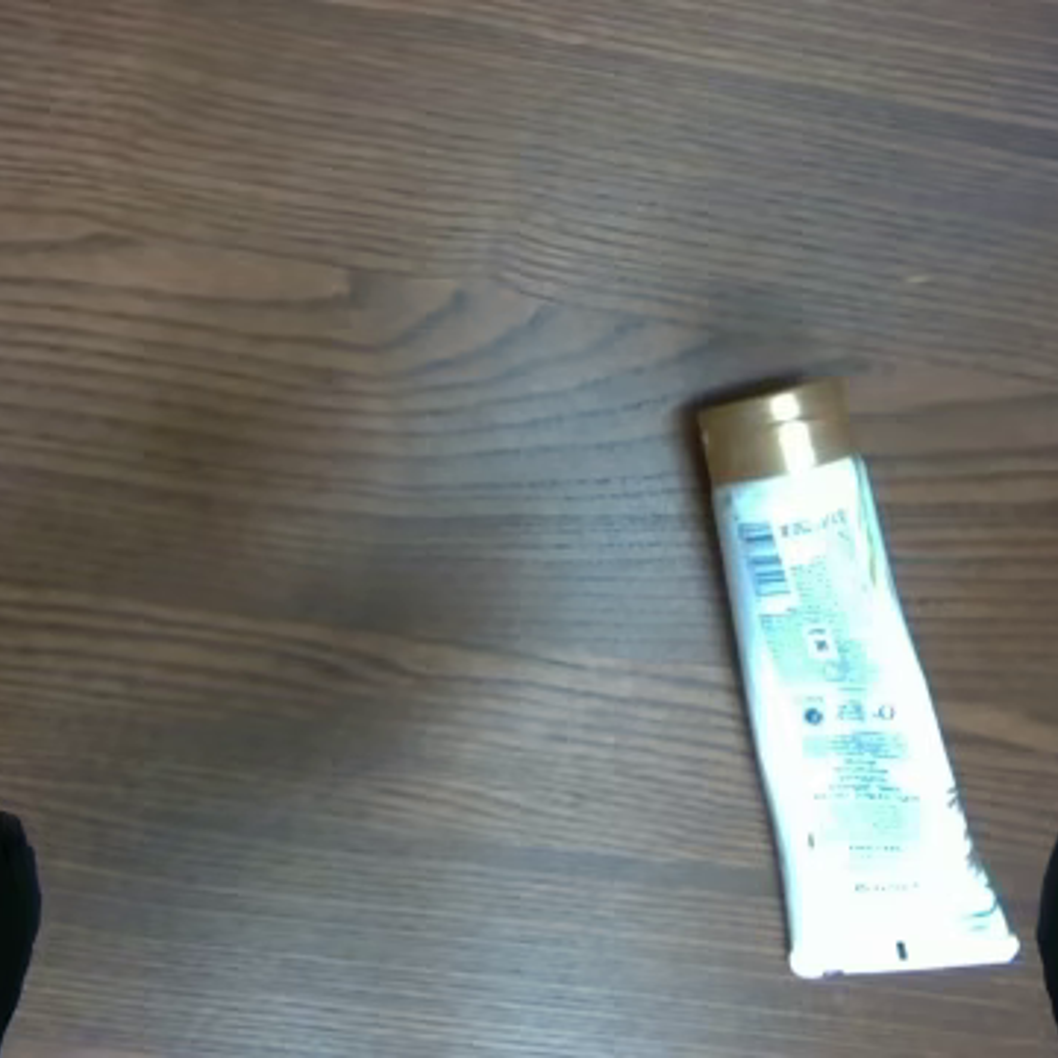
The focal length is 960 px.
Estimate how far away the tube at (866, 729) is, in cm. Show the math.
True size ≈ 20.1 cm
Endpoints: (807, 383), (907, 968)
Apparent size = √((907 − 807)² + (968 − 383)²) = 593 px
Depth = focal length × true size ÷ apparent size = 960 × 20.1 ÷ 593 = 32.5 cm
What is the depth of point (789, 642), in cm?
32.3
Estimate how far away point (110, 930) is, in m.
0.334
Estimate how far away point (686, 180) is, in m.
0.333
